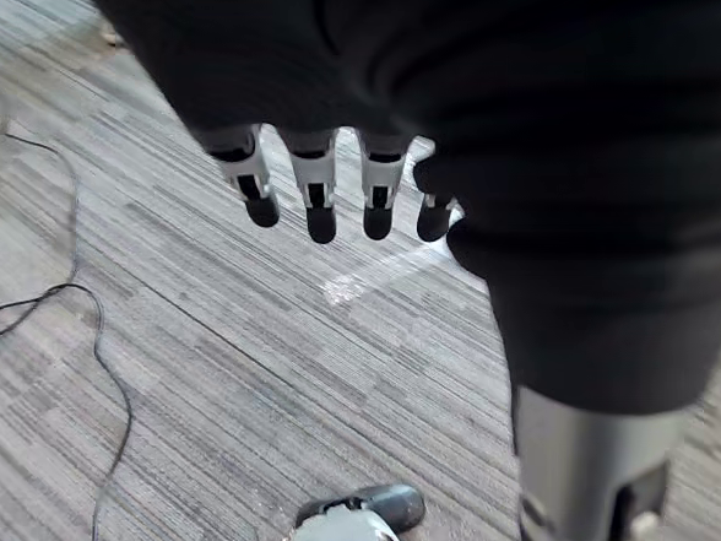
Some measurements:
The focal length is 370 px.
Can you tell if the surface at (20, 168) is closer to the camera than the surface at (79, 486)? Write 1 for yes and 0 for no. 0
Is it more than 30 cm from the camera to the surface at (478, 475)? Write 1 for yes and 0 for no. 1
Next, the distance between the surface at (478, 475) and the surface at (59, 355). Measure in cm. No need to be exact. roughly 72 cm
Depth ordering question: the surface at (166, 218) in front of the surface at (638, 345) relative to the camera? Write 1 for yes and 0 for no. 0
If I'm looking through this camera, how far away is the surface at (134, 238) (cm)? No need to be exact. roughly 75 cm
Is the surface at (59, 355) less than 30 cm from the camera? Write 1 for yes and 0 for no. 0
